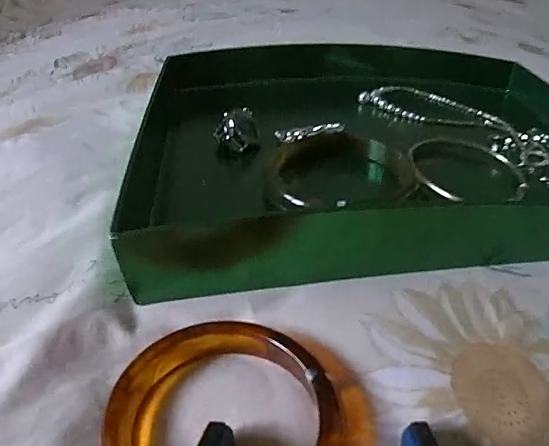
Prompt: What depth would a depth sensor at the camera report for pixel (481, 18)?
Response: Around 26 inches

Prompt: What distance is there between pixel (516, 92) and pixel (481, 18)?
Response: Around 18 inches

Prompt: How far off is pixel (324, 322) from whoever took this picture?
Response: Around 6 inches

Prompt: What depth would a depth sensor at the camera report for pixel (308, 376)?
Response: Around 5 inches

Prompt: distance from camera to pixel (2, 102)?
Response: Around 15 inches

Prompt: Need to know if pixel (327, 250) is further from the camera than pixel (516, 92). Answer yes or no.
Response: No

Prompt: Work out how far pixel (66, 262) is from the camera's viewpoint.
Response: Around 7 inches

